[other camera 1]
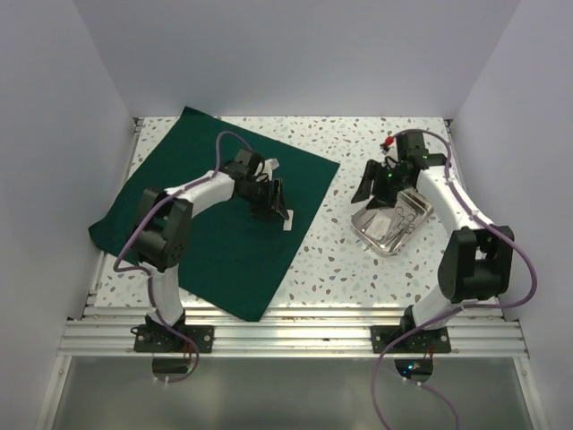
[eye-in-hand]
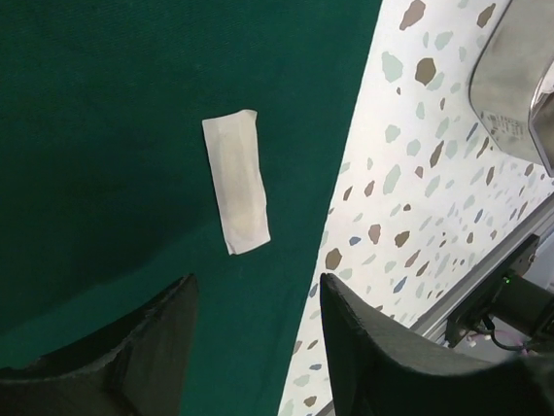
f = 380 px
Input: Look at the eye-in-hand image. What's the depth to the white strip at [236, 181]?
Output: 16.8 cm.
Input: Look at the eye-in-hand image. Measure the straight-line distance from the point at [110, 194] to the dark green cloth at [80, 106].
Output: roughly 3.3 cm
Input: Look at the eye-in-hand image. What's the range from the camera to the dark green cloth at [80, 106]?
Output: Estimated at 12.1 cm.
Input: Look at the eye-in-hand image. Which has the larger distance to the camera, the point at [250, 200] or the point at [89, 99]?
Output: The point at [250, 200] is the more distant one.
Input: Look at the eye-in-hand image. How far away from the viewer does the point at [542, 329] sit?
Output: 43.1 cm.
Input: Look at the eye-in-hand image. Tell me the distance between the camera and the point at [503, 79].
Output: The camera is 24.5 cm from the point at [503, 79].
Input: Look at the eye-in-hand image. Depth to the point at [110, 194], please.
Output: 13.9 cm, roughly.
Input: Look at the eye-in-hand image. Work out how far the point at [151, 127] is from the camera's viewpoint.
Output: I'd say 13.8 cm.
